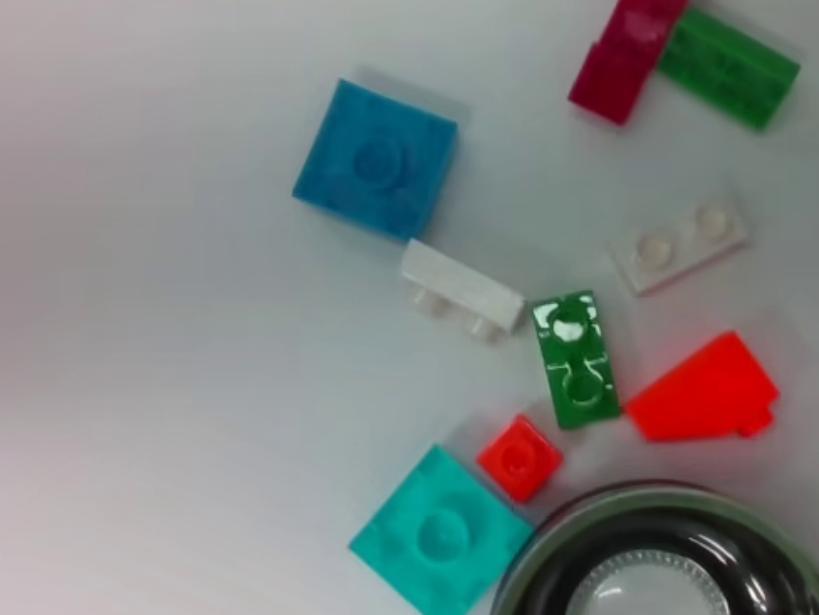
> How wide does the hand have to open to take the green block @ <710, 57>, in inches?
0.7 inches
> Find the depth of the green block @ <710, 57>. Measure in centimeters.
25.4 centimeters
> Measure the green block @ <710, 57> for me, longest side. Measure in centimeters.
3.2 centimeters
